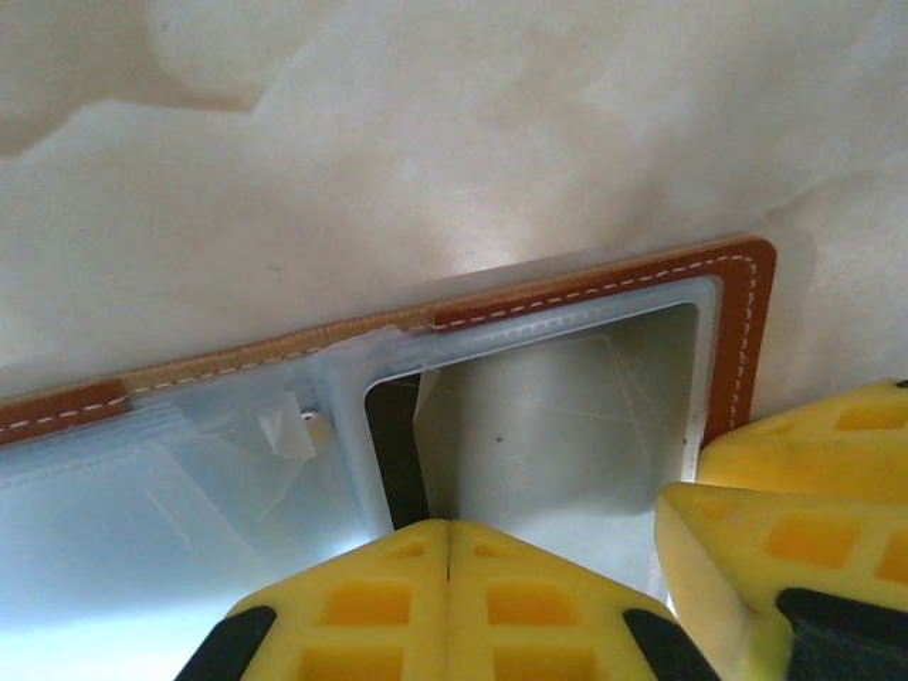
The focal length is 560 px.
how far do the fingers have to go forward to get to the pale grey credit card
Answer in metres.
0.01
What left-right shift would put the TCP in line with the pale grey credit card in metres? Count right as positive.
+0.02
